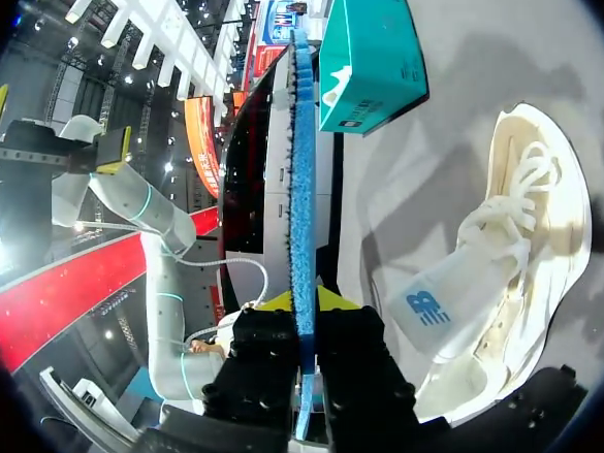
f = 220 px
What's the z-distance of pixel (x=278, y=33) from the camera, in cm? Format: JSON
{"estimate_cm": 525}
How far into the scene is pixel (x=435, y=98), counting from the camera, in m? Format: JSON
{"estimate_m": 0.26}
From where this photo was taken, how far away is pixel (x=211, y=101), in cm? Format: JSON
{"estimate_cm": 576}
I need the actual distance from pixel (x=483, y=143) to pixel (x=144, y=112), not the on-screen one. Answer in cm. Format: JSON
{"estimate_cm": 695}
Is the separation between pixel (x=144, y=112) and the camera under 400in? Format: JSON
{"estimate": true}
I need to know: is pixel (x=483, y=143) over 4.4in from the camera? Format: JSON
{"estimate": true}
